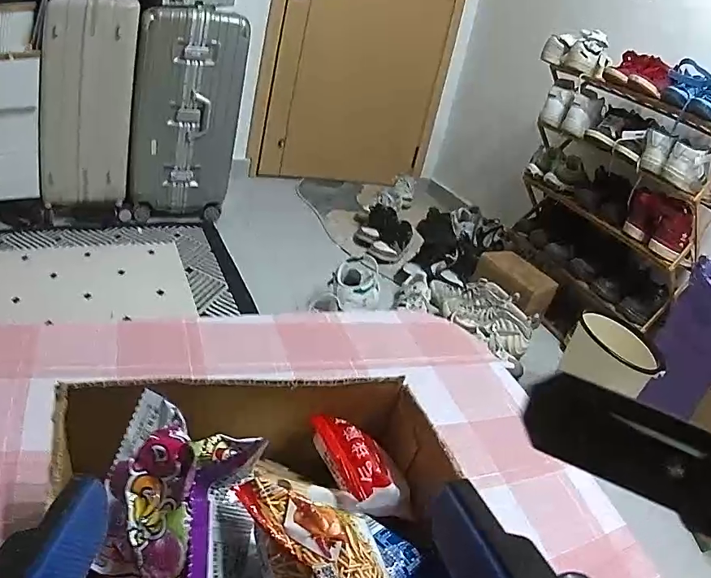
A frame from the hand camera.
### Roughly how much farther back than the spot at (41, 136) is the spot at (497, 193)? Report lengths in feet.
4.2 feet.

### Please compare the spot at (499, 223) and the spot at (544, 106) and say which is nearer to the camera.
The spot at (544, 106).

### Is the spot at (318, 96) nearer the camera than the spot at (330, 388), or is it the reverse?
The spot at (330, 388).

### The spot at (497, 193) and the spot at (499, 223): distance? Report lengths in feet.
0.8 feet.

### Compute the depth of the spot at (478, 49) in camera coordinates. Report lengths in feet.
9.2 feet.

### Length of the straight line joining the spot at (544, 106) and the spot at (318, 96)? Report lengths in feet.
3.9 feet.

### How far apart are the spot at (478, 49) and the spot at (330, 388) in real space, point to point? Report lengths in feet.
10.0 feet.

